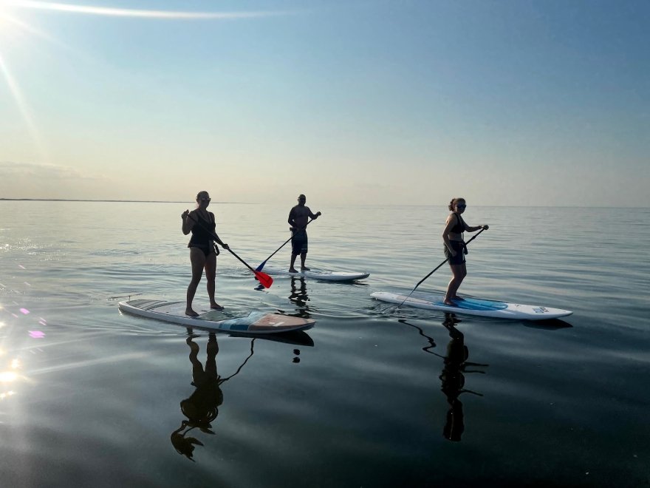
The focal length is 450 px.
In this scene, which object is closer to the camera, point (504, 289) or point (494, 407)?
point (494, 407)

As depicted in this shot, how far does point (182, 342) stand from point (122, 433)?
104 inches

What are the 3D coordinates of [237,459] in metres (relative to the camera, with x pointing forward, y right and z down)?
(3.54, -0.68, 1.68)

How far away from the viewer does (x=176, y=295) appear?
1048 cm

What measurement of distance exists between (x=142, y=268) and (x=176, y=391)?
34.6 ft

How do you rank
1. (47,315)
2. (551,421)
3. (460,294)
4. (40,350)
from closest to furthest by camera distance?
(551,421) → (40,350) → (47,315) → (460,294)

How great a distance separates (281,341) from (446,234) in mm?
3872

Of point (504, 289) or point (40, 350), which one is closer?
point (40, 350)

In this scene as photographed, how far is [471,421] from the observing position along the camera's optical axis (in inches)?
165

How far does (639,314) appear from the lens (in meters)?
8.58

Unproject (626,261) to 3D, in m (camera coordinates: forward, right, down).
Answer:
(16.69, 11.15, 0.64)

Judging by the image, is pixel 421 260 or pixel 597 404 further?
pixel 421 260

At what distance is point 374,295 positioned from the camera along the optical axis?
9844mm

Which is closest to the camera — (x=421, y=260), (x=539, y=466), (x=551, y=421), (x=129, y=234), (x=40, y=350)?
(x=539, y=466)

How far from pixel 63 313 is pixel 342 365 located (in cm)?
565

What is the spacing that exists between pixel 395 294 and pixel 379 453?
6.18 m

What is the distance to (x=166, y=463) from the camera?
3461mm

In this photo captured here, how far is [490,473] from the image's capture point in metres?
3.39

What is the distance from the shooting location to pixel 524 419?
14.0 feet

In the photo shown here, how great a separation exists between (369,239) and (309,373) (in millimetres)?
21780

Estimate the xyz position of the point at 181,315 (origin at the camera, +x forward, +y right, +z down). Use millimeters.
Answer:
(7676, -2441, 1211)

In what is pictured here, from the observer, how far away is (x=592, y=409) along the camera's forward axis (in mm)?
4496

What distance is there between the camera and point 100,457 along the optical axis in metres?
3.56
